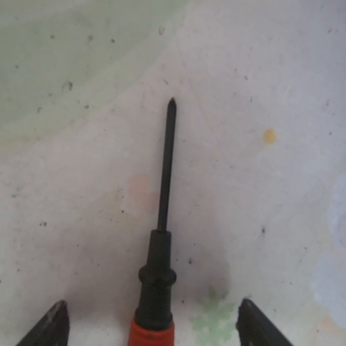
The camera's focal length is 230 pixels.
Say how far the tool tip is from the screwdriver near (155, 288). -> It measures 14 mm.
